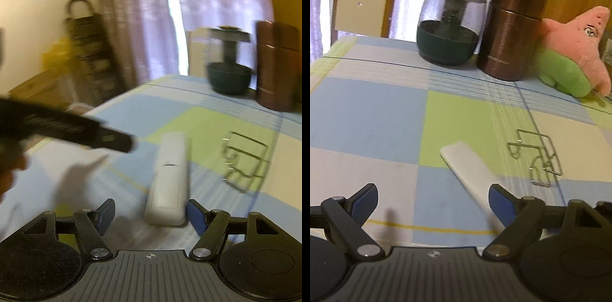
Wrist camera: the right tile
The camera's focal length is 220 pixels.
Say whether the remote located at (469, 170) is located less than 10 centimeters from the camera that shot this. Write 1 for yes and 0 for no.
0

